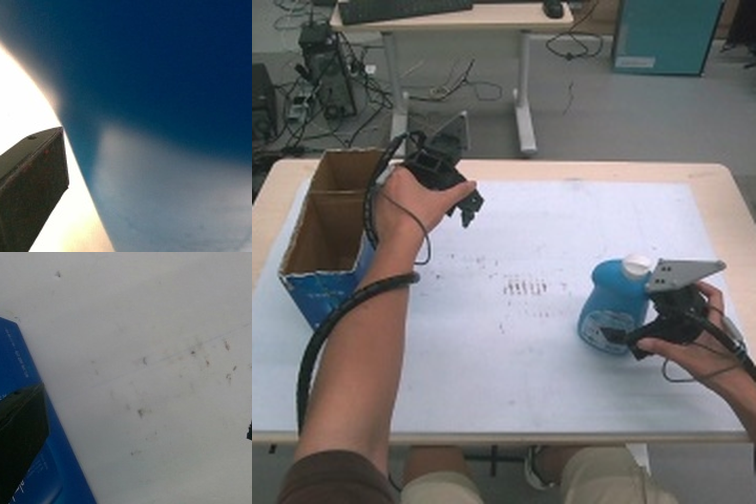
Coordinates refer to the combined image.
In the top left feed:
How far back from the surface at (91, 220) is the surface at (4, 148) along the optical axis? Use a full sentence.
The camera's distance to the surface at (4, 148) is greater than its distance to the surface at (91, 220) by 3.3 centimeters.
How far back from the surface at (51, 247) is the surface at (38, 116) along the optical axis? Use a full sentence.
The camera's distance to the surface at (38, 116) is greater than its distance to the surface at (51, 247) by 5.4 centimeters.
The surface at (3, 69) is how far from the camera? Use a full sentence.
Seen from the camera, the surface at (3, 69) lies at a depth of 23.9 centimeters.
